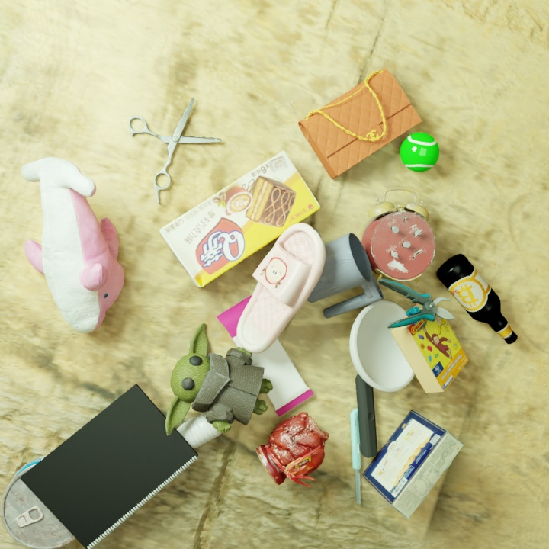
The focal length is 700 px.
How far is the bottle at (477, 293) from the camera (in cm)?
120.6
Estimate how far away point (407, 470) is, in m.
1.118
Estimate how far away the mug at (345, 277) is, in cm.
111.5
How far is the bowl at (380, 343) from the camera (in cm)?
115.7
